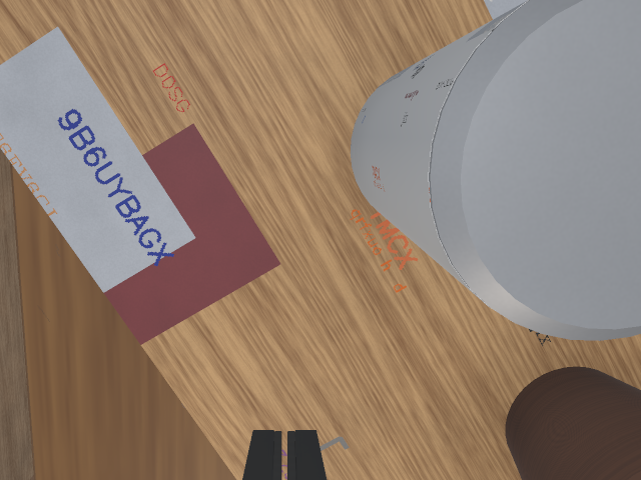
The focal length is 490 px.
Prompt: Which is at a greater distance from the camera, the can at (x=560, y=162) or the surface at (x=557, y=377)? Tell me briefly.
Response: Looks like the surface at (x=557, y=377).

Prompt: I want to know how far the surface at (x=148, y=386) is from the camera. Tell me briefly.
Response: 22.0cm from the camera.

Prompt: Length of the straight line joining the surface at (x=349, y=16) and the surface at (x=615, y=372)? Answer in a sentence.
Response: My estimate is 19.8cm.

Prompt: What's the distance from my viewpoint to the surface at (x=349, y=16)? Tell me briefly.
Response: Close to 19.2cm.

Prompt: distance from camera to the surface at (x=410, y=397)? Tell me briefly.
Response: Roughly 22.9cm.

